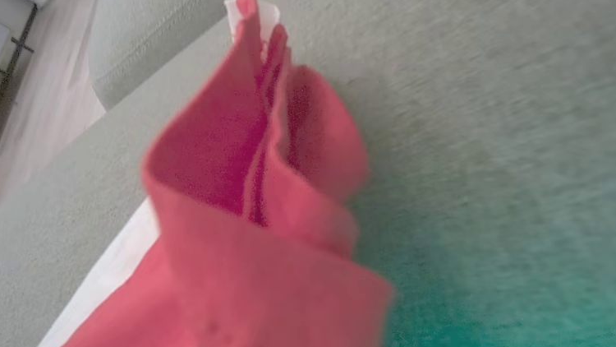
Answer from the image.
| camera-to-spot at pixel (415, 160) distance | 11.4 centimetres |
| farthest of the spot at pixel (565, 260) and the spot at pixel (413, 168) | the spot at pixel (413, 168) |
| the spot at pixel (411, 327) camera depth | 9.5 centimetres |
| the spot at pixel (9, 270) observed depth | 28.2 centimetres |
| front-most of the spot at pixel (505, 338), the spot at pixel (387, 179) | the spot at pixel (505, 338) |
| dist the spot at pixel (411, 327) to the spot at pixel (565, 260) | 3.6 centimetres |
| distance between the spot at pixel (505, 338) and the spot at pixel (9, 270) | 32.9 centimetres |
